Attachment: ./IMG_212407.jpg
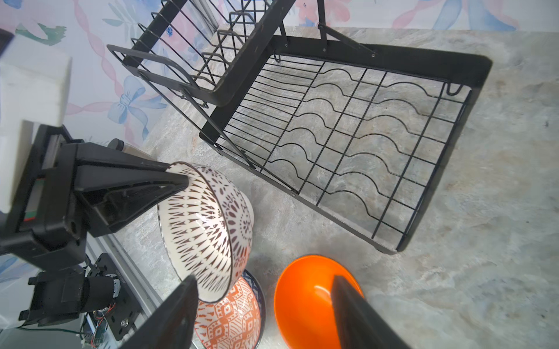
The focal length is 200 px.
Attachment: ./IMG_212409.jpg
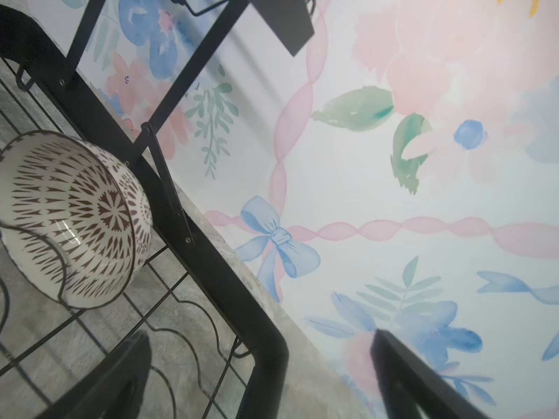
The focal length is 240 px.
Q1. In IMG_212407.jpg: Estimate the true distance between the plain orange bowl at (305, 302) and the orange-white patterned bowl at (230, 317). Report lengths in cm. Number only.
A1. 12.1

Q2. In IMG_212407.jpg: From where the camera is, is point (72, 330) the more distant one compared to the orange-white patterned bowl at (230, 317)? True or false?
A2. true

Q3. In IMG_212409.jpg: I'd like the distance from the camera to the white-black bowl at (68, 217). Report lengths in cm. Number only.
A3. 18.3

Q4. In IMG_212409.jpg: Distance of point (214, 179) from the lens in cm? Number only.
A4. 34.8

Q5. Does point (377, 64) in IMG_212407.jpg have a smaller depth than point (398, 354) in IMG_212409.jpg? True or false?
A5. false

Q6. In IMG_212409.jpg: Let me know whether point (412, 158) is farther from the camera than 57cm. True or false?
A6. false

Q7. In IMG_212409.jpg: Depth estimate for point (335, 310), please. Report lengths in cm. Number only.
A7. 38.7

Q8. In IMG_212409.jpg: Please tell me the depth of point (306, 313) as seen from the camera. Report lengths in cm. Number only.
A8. 40.0

